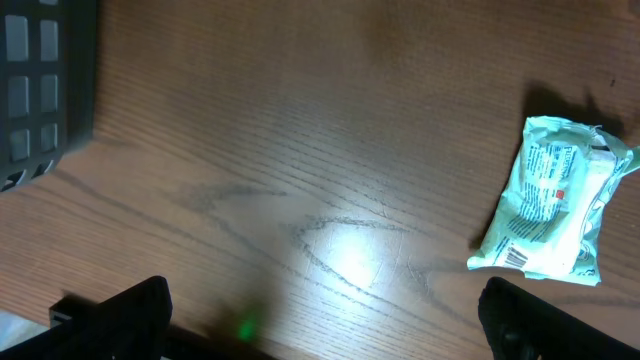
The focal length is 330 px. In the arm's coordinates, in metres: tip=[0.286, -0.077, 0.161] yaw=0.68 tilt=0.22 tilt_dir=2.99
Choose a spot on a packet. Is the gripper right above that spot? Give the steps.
Packet: pixel (574, 160)
Going straight down, the gripper lands at: (354, 159)
Error right in the image ≈ 0.139 m
Error up in the image ≈ 0.015 m
Image right, in the arm's axes = (cos(yaw), sin(yaw)) = (cos(0.68), sin(0.68)) = (0.778, 0.629)
Image up, in the arm's axes = (-sin(yaw), cos(yaw)) = (-0.629, 0.778)
Move = error right × image right + error up × image up = 0.139 × (0.778, 0.629) + 0.015 × (-0.629, 0.778) = (0.099, 0.099) m
New position = tip + move = (0.286, -0.077) + (0.099, 0.099) = (0.385, 0.022) m
Distance to move = √(0.099² + 0.099²) = 0.140 m
Lined up (within 0.02 m)? 0.140 ≥ 0.02, so no
